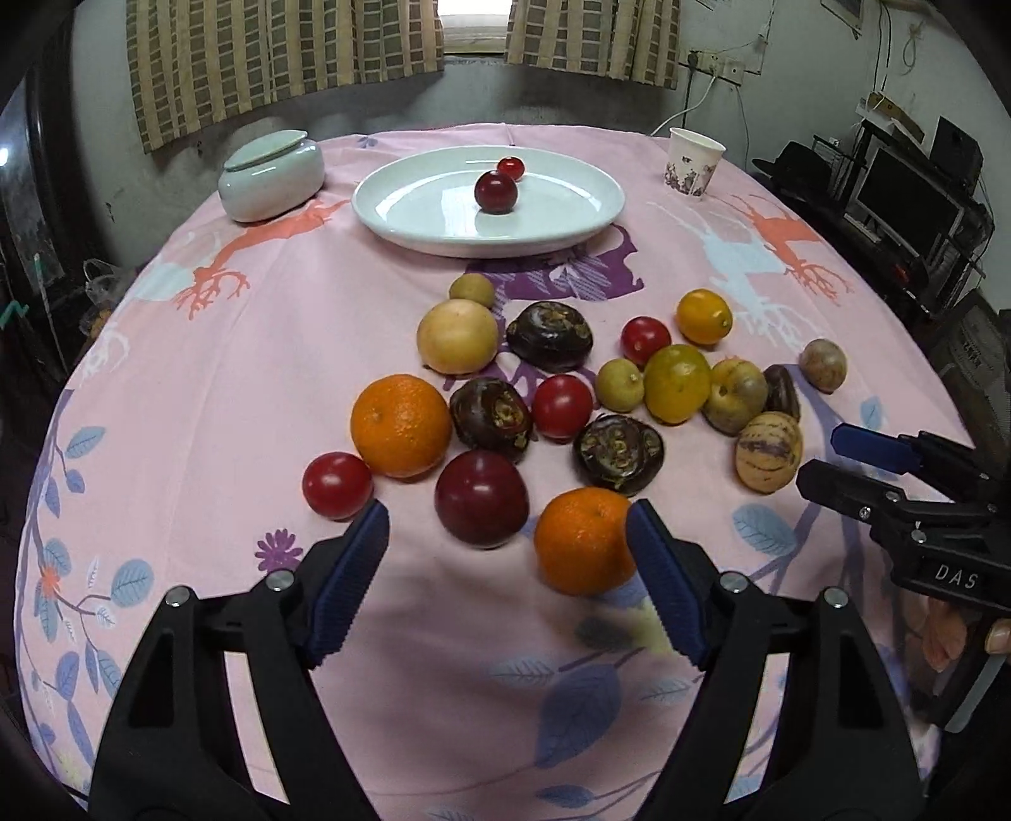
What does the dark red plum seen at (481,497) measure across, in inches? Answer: 1.5 inches
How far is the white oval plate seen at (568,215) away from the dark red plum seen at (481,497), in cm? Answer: 29.2 centimeters
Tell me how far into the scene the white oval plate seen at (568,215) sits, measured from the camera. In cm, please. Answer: 33.4 centimeters
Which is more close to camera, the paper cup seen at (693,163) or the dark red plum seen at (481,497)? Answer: the dark red plum
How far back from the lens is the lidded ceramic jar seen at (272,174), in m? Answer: 0.313 meters
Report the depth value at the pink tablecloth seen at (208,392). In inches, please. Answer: 7.9 inches
